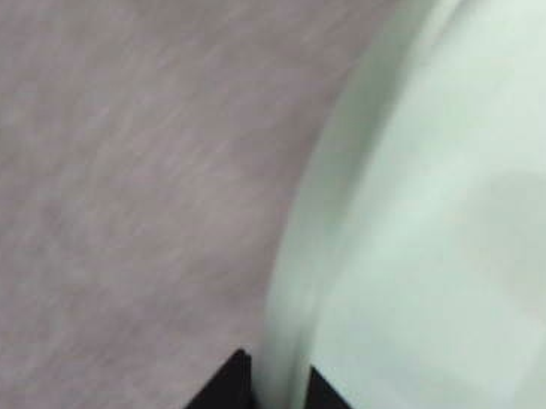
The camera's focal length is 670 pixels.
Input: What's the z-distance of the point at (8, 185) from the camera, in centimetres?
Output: 26.1
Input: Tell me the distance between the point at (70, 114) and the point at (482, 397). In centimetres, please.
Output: 18.2
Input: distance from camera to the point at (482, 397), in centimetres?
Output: 18.3
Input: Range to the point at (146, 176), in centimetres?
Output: 27.6
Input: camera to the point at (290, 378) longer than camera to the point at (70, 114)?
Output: no
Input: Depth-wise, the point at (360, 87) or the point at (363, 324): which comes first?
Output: point at (360, 87)
